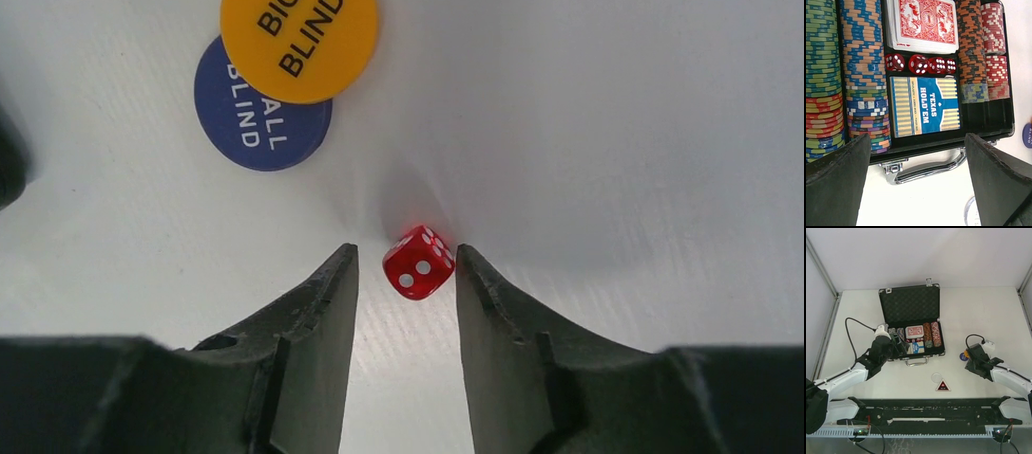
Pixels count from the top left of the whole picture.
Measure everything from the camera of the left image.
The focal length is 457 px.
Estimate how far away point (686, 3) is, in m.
0.124
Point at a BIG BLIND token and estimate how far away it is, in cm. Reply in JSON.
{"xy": [299, 22], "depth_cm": 13.6}
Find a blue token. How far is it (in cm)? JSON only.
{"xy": [256, 125], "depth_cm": 15.2}
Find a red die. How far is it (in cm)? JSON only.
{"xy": [419, 263], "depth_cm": 13.9}
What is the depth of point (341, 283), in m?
0.108
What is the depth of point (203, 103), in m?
0.154
